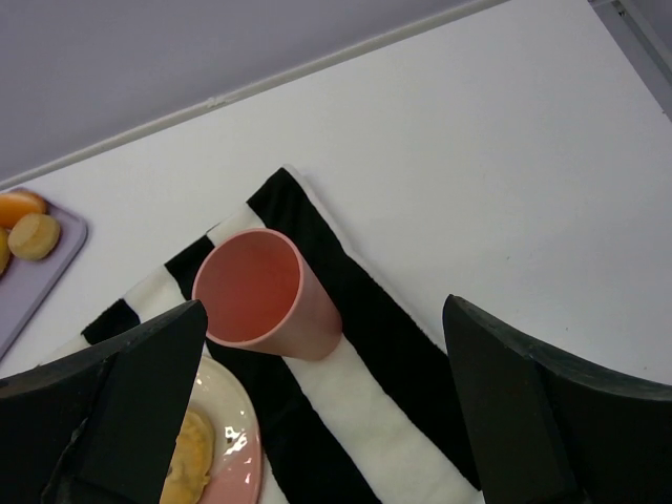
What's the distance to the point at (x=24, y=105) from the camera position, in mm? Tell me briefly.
From the lens, the point at (x=24, y=105) is about 589 mm away.

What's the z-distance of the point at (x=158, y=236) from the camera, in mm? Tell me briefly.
From the viewpoint of this photo, the point at (x=158, y=236) is 518 mm away.

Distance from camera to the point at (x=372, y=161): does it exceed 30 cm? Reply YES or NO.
YES

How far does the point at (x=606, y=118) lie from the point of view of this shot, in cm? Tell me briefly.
The point at (x=606, y=118) is at a depth of 39.4 cm.

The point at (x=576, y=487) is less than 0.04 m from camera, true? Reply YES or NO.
NO

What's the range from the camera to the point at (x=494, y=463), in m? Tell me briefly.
In camera coordinates, the point at (x=494, y=463) has a depth of 0.097 m.

